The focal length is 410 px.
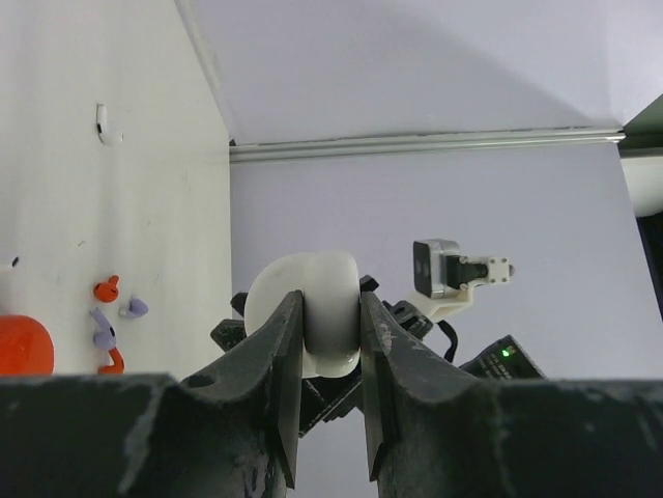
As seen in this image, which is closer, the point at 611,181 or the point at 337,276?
the point at 337,276

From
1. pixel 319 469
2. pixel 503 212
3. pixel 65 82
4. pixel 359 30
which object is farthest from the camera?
pixel 503 212

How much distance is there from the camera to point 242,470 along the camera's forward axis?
60 millimetres

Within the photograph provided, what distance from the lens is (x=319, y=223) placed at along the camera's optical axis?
89.0 cm

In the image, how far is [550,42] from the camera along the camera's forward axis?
0.689 meters

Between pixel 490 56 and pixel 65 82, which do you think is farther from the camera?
pixel 490 56

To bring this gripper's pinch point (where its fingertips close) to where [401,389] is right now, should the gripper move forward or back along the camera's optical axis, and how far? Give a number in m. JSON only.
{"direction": "back", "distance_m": 0.085}

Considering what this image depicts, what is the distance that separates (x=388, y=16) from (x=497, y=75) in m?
0.275

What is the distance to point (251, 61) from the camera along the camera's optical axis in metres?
0.675

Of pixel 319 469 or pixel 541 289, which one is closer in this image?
pixel 319 469

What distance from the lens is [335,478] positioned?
759mm

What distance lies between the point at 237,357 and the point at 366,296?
5.8 cm

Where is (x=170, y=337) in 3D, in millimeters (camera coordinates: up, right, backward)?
(-98, -183, -440)

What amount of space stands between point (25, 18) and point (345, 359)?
28.1cm

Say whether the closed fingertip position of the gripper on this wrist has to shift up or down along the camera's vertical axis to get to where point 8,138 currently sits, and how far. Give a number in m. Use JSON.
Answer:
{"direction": "up", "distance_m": 0.080}

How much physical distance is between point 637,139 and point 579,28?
1054 mm

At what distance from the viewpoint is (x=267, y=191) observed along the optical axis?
0.907m

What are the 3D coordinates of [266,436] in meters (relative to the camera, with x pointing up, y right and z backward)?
(-0.033, -0.012, -0.070)

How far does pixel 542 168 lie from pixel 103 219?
92.8cm

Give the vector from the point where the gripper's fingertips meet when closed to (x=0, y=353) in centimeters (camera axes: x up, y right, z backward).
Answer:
(-2.9, -15.1, -3.3)

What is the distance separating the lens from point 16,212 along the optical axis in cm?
22.3

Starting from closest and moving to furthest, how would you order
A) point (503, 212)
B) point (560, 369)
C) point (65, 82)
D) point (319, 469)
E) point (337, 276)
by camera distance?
point (337, 276), point (65, 82), point (319, 469), point (560, 369), point (503, 212)

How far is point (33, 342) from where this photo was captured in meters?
0.202

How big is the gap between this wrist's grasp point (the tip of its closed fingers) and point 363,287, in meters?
0.194

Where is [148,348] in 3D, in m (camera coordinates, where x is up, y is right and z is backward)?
(-0.095, -0.180, -0.383)

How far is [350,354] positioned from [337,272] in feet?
0.093

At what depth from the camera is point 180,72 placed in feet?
1.812
